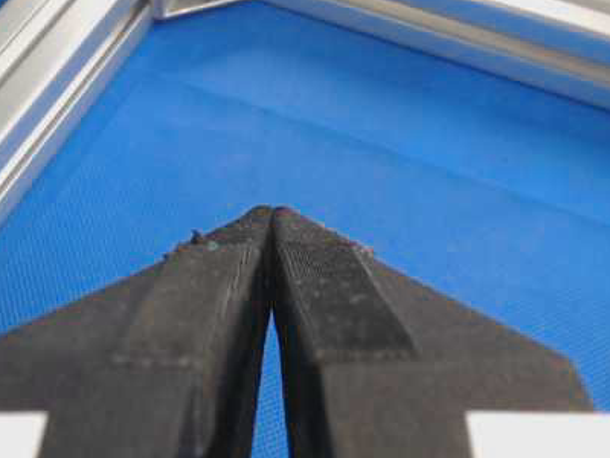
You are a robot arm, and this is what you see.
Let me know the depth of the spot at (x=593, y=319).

27.8 centimeters.

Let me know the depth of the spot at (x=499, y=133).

31.8 centimeters.

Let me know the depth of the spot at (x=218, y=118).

31.0 centimeters.

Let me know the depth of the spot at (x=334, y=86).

32.4 centimeters.

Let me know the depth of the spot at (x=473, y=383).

7.4 centimeters.

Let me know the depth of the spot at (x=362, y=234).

28.8 centimeters.

